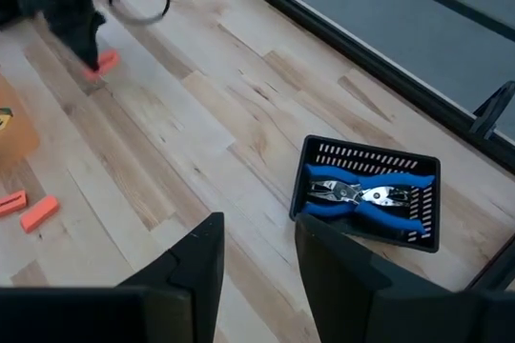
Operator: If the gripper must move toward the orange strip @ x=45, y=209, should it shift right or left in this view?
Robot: Left.
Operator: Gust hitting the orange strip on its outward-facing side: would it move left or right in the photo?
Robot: Right.
